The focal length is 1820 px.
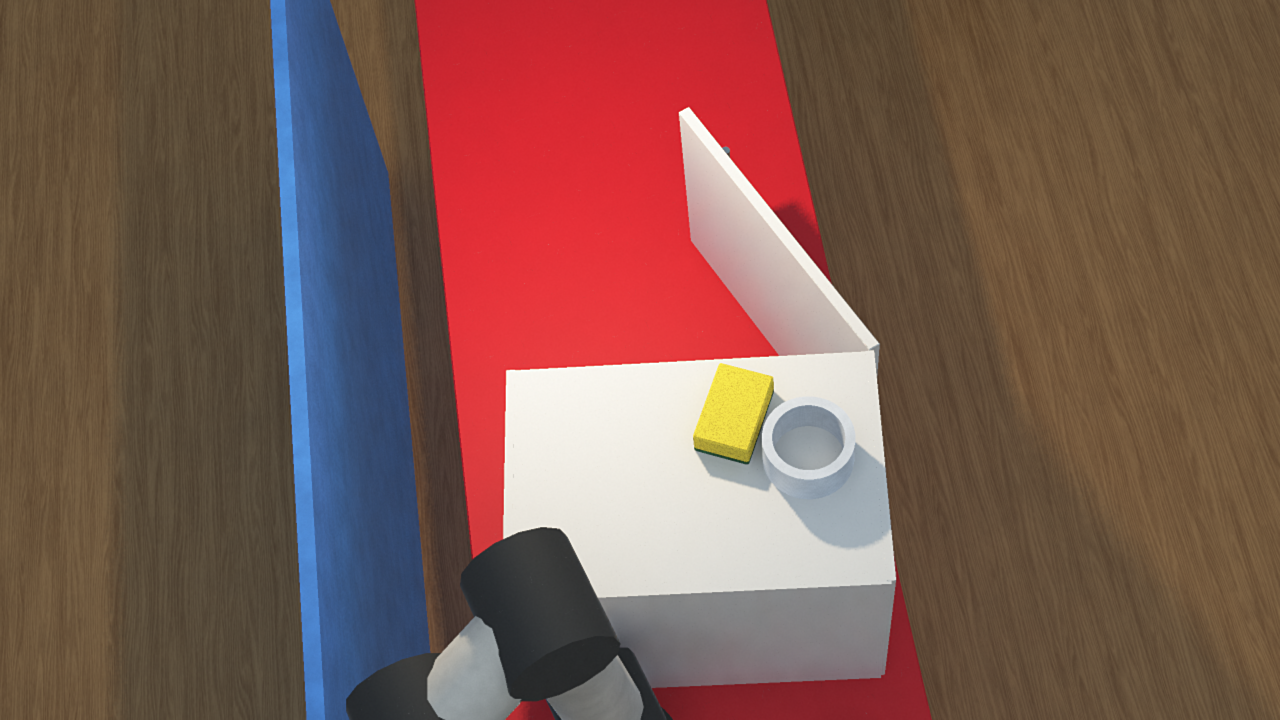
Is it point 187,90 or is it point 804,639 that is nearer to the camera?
point 804,639

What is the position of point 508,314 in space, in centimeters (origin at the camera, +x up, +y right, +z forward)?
(6.0, -17.2, 237.6)

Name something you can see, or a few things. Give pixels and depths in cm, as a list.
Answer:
- sponge (733, 413): 192.3 cm

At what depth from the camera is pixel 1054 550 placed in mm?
2888

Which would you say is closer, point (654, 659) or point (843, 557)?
point (843, 557)

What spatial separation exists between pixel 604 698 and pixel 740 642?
0.879 feet

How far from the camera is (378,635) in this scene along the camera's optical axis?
2.410 m

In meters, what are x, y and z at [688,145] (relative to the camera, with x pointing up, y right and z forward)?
(0.260, 0.059, 2.199)

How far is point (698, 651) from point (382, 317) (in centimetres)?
113.2

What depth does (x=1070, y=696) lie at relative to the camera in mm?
2769

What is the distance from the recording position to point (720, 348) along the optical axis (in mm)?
2326

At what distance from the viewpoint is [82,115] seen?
347.5 centimetres

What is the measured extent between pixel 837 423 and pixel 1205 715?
115.5cm

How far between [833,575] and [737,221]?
50.8 cm

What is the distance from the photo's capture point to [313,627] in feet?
6.640

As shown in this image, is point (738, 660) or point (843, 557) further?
point (738, 660)

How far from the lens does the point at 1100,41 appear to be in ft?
11.081

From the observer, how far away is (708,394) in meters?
1.938
